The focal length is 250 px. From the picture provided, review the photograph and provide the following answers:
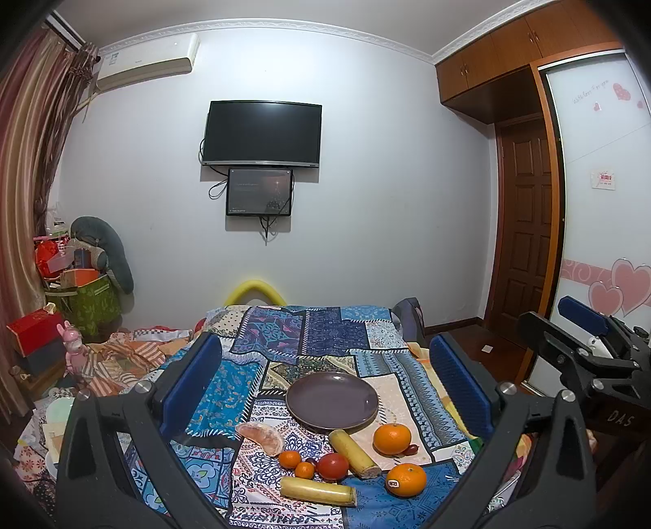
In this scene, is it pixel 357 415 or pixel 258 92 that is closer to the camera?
pixel 357 415

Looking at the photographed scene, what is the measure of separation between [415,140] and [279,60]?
3.884 feet

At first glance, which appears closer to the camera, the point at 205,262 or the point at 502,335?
the point at 205,262

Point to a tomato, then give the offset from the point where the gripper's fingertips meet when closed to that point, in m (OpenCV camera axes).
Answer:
[333, 466], offset (0.010, 0.268, 0.149)

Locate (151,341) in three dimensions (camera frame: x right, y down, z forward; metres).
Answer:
(-0.711, 0.320, 0.798)

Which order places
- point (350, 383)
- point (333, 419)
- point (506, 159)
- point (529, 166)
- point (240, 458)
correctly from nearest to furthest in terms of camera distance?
point (240, 458) → point (333, 419) → point (350, 383) → point (529, 166) → point (506, 159)

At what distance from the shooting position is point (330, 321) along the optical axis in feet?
2.82

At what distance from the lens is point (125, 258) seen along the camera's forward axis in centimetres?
124.1

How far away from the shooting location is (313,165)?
1.47m

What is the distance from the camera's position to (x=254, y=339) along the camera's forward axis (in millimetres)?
672

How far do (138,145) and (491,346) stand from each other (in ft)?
10.27

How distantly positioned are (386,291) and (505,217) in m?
1.35

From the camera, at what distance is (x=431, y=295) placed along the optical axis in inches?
76.93

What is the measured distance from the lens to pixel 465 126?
70.03 inches

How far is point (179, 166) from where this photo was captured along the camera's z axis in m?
1.31

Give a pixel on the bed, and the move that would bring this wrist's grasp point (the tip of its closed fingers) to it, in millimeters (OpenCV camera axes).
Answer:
(342, 325), offset (56, 182, 706)

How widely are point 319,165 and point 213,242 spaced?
32.80 inches

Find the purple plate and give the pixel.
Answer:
(333, 401)

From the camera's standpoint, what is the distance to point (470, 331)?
2046mm

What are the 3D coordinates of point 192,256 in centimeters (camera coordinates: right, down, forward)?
(-85.0, -3.4, 142.9)
